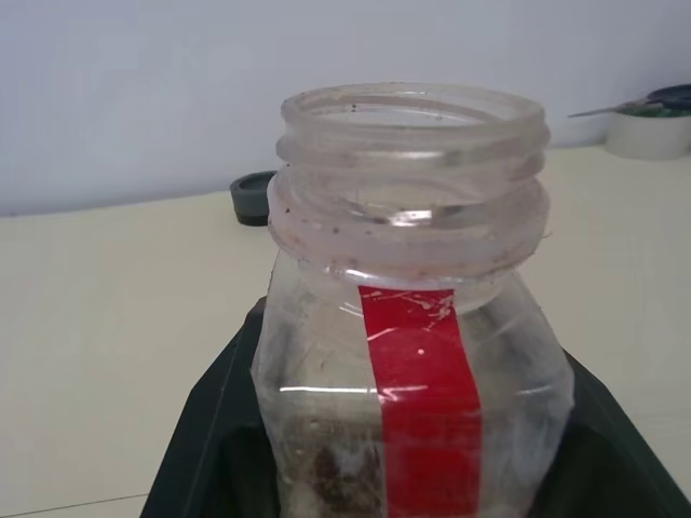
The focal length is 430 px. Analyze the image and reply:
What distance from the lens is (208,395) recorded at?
6.7 centimetres

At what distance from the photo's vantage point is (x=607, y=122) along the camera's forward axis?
50.8 cm

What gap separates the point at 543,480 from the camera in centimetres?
6.7

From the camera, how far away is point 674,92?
0.497 m

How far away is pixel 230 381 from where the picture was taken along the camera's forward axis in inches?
2.63

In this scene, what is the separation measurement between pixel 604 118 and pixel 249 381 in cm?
57.6

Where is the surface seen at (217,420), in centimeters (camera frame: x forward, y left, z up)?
(6.2, 1.9, -2.3)

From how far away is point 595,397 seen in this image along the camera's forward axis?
70 millimetres

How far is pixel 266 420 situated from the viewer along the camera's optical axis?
6.1 cm

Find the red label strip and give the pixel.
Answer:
[421,378]

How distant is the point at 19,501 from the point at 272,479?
0.624ft

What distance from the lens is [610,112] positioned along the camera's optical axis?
0.503 m

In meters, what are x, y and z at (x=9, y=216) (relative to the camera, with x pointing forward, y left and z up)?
(0.464, 0.373, 0.050)
